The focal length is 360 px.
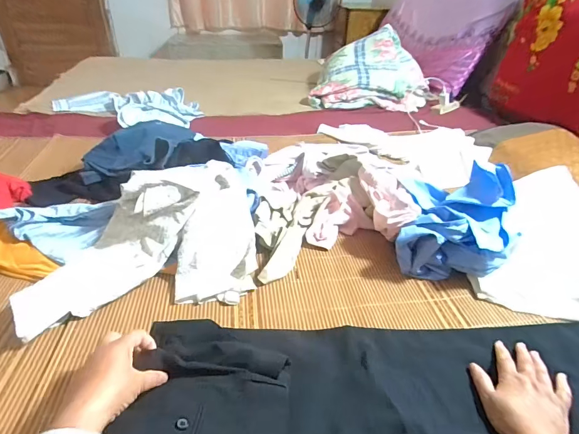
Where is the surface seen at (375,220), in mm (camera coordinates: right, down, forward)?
(183, 7, 760)

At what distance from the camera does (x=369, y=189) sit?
80.6 centimetres

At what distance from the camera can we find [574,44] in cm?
111.9

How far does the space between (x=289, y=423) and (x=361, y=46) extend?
1699mm

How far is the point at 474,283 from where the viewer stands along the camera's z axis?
0.690m

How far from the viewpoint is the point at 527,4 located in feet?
4.306

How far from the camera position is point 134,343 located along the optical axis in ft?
1.494

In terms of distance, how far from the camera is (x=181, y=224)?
0.671 metres

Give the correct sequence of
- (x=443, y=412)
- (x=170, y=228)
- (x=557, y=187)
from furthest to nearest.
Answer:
(x=557, y=187) → (x=170, y=228) → (x=443, y=412)

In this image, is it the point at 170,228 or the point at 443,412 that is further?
the point at 170,228

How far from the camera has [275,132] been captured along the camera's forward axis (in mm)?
1342

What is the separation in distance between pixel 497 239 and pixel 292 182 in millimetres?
523

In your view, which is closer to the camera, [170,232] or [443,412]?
[443,412]

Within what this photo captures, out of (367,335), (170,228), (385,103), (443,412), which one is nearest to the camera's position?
(443,412)

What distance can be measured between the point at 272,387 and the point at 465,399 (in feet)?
0.881

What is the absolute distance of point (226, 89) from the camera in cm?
192.3

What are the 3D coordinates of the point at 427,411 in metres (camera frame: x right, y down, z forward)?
(0.177, 0.249, 0.460)

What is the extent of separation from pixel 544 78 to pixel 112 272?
1.466m

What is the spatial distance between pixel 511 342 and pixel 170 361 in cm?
52.8

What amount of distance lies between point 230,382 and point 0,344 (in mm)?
357

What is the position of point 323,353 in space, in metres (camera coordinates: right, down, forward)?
(0.049, 0.201, 0.529)

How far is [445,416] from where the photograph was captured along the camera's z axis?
462 millimetres
